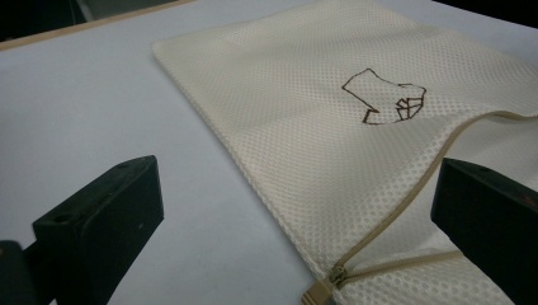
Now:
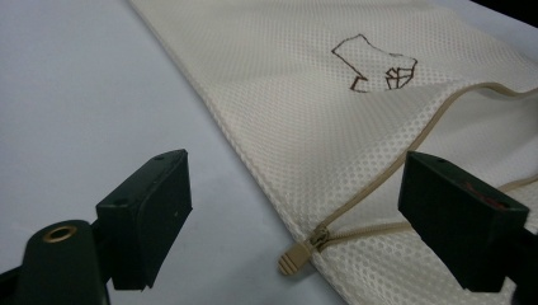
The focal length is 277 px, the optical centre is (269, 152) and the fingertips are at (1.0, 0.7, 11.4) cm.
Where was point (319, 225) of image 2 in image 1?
[336, 263]
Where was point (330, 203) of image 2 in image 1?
[345, 242]
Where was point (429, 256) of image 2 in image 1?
[446, 291]
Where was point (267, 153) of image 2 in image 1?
[285, 194]
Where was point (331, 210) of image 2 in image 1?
[347, 248]
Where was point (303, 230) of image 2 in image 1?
[322, 268]
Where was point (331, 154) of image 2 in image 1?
[345, 192]
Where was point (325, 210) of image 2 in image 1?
[341, 249]
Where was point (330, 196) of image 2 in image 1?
[345, 235]
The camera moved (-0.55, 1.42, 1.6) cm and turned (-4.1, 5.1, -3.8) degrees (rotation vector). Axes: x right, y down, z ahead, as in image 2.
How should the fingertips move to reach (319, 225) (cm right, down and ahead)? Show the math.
Match in image 1: (336, 263)
Lens distortion: small
With the camera's turn undone = (336, 263) rotated by (4.1, -5.1, 3.8) degrees = (303, 242)
Parallax in y = 242 - 225 = 17 px
Pixels from centre = 242 - 152 = 90 px
Depth = (focal length * move down - pixels from centre * move ahead) / parallax = (277 * 1.42 - 90 * 1.6) / 17 = (393.34 - 144) / 17 = 249.34 / 17 = 14.7 cm
Right of the camera = (x - centre x) * depth / focal length = (319 - 269) * 14.7 / 277 = 2.7 cm
Down from the camera = (y - centre y) * depth / focal length = (225 - 152) * 14.7 / 277 = 3.9 cm
Offset = (right, down, depth) - fingertips = (2.7, 3.9, 14.7) - (1.0, 0.7, 11.4) = (1.7, 3.2, 3.3) cm
If I closed now, would that point be between the fingertips? no
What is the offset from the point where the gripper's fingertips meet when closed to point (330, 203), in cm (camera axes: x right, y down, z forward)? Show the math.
Match in image 1: (345, 242)
Lens distortion: small
With the camera's turn undone = (345, 242) rotated by (4.1, -5.1, 3.8) degrees = (313, 223)
Parallax in y = 223 - 203 = 20 px
Pixels from centre = 223 - 152 = 71 px
Depth = (focal length * move down - pixels from centre * move ahead) / parallax = (277 * 1.42 - 71 * 1.6) / 20 = (393.34 - 113.6) / 20 = 279.74 / 20 = 14.0 cm
Right of the camera = (x - centre x) * depth / focal length = (330 - 269) * 14.0 / 277 = 3.1 cm
Down from the camera = (y - centre y) * depth / focal length = (203 - 152) * 14.0 / 277 = 2.6 cm
Offset = (right, down, depth) - fingertips = (3.1, 2.6, 14.0) - (1.0, 0.7, 11.4) = (2.1, 1.9, 2.6) cm
If I closed now, would that point be between the fingertips? no
